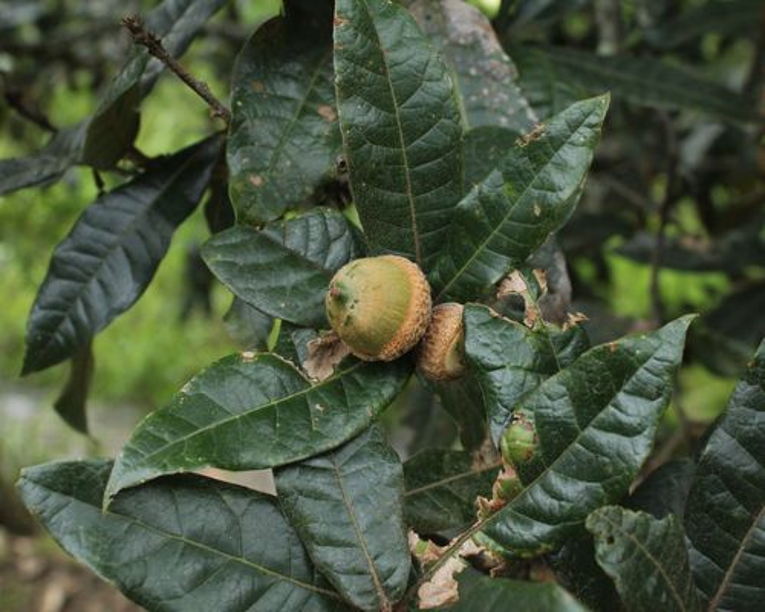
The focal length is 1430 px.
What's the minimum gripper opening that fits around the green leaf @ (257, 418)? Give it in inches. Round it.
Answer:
1 in.
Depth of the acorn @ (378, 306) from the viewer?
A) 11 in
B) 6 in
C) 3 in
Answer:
A
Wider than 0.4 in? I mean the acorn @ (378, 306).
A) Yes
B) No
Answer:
A
